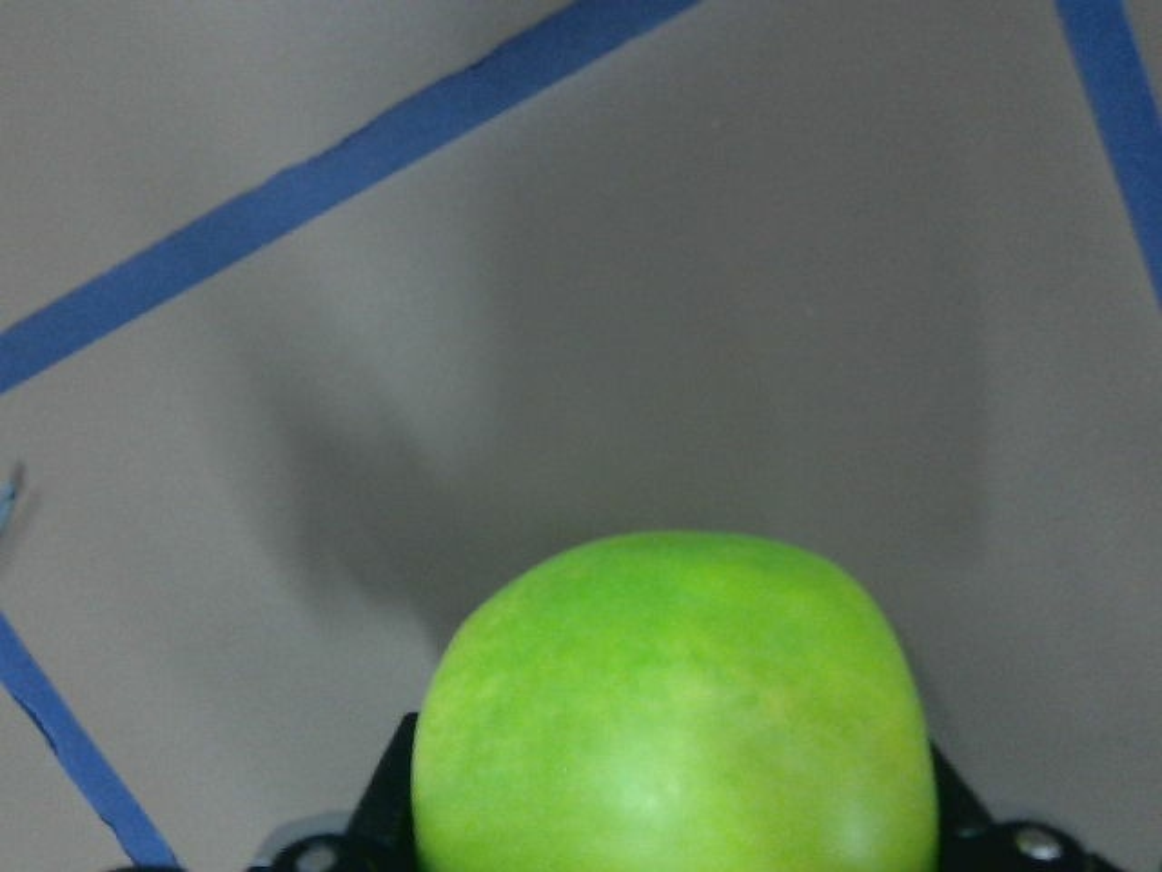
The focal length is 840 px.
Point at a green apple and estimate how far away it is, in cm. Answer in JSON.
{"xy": [672, 700], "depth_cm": 11.5}
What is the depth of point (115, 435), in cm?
16.1
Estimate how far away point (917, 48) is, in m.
0.14
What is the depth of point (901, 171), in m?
0.14
